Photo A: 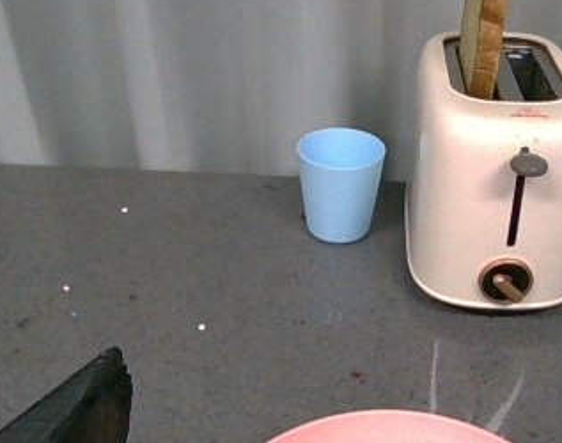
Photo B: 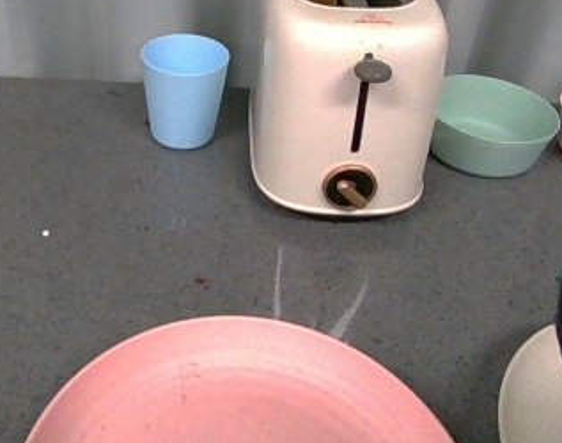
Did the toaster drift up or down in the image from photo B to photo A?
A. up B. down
B
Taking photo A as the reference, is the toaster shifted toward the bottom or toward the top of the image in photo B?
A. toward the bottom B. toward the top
B
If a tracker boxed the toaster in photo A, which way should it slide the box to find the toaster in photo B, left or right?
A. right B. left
B
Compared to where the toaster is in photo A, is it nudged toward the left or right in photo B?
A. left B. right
A
